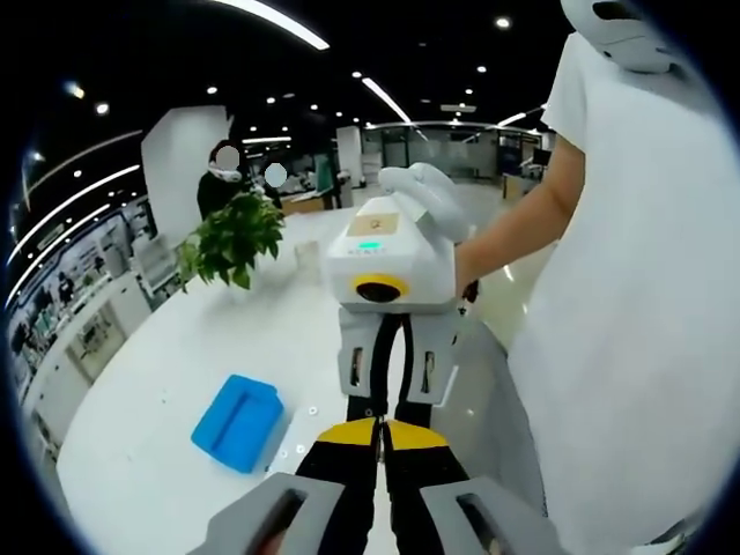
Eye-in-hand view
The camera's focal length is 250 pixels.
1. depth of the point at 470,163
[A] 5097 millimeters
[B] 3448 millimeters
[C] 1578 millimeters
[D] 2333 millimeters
A
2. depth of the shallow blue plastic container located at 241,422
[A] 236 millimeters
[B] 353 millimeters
B
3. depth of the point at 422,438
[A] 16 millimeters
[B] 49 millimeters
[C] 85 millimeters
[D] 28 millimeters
C
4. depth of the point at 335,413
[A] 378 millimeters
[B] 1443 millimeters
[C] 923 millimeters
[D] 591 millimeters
A
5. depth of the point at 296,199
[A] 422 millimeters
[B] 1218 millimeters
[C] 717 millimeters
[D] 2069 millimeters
D
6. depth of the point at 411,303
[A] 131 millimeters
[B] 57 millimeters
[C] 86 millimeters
A
